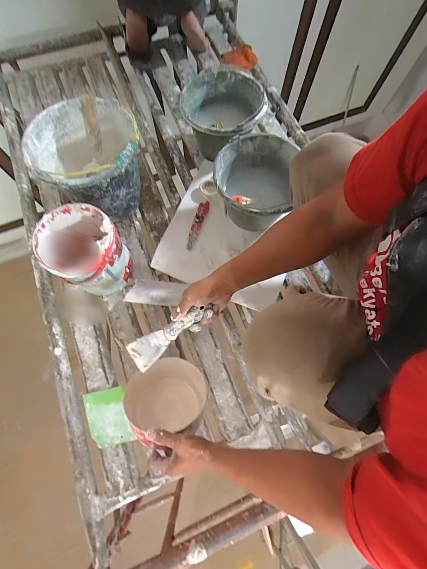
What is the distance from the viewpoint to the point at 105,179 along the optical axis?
1.885ft

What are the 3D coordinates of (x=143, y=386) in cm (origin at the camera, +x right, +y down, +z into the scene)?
(-17.4, 25.5, 62.2)

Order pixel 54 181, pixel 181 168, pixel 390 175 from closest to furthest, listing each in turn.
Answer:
pixel 390 175 < pixel 54 181 < pixel 181 168

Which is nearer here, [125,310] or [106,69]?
[125,310]

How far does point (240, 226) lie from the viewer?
751 millimetres

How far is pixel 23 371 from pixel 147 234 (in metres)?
2.170

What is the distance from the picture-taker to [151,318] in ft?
2.260

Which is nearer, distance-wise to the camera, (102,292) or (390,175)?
(390,175)

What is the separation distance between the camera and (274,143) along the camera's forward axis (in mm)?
675

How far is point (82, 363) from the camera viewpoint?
656 millimetres

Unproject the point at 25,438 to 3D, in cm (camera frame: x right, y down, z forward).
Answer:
(-152.9, 124.8, 202.8)

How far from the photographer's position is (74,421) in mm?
609

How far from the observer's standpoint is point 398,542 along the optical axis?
8.92 inches

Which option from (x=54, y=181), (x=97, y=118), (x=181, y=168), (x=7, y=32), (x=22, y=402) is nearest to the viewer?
(x=54, y=181)

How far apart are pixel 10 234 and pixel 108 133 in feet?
6.644

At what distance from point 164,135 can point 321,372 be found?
0.907m

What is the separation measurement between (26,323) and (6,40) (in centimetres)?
197.4

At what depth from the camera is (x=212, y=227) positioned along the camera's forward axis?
0.761 meters

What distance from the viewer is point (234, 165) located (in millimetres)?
692

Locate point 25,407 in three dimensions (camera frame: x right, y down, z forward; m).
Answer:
(-1.566, 1.026, 2.077)

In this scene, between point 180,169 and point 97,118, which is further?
point 180,169

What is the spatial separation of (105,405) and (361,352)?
1.940 feet

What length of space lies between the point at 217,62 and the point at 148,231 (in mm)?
771
